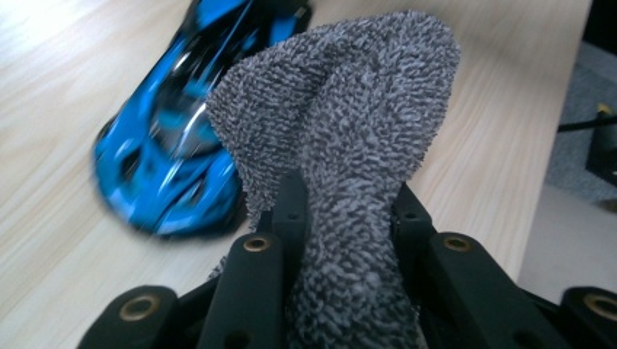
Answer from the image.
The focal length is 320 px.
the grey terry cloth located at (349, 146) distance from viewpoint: 8.1 centimeters
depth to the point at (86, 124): 16.5 centimeters
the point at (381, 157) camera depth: 8.0 centimeters
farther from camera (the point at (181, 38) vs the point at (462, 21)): the point at (462, 21)
